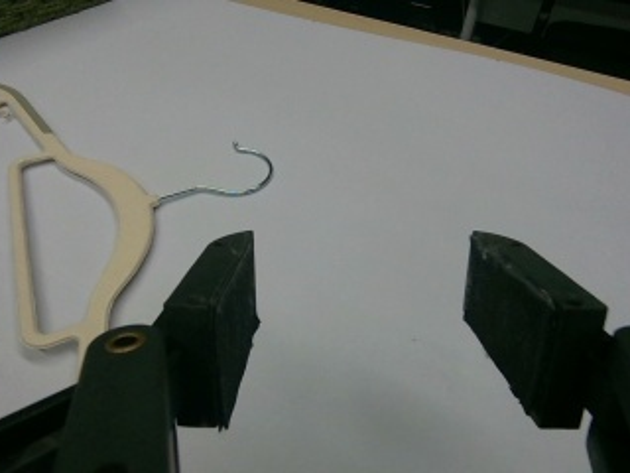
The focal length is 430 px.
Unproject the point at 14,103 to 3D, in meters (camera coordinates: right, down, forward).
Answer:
(-0.236, -0.104, 0.338)

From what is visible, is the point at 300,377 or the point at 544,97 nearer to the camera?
the point at 300,377

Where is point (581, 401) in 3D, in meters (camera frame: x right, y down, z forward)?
(0.047, 0.029, 0.073)

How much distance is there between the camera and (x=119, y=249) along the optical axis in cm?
23.9

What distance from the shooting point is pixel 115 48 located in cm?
41.5

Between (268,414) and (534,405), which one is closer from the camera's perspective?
(534,405)

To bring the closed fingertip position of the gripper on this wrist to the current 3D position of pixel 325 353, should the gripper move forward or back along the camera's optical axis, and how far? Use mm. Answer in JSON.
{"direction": "forward", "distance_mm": 89}

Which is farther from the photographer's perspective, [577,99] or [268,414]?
[577,99]

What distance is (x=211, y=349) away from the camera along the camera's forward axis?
0.073 m

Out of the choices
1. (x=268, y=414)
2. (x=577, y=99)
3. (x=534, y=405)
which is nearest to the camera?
(x=534, y=405)

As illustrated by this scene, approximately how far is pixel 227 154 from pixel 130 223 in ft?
0.279

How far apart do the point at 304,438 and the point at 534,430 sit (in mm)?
98

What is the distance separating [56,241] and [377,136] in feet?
0.728

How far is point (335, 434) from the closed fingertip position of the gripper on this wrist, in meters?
0.098

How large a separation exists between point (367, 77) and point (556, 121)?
0.163 metres

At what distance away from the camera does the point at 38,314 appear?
211mm

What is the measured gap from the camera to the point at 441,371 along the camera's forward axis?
7.72 inches

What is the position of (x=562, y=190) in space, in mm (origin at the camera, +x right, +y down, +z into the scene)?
(164, -31, 279)

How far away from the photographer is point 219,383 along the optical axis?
0.243 ft

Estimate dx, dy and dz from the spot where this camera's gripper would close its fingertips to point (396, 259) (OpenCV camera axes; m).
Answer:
(0.035, 0.004, 0.127)

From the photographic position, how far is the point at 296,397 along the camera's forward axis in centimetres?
18.6

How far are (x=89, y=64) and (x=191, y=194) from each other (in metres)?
0.218

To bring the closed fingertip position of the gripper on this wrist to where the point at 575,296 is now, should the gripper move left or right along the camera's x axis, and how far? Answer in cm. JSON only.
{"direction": "right", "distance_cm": 3.4}

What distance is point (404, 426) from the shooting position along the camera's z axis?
0.588 ft

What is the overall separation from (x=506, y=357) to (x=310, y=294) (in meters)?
0.145

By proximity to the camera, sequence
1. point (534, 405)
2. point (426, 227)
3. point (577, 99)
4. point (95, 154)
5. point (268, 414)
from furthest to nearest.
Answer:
1. point (577, 99)
2. point (95, 154)
3. point (426, 227)
4. point (268, 414)
5. point (534, 405)

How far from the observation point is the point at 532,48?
91.5 cm
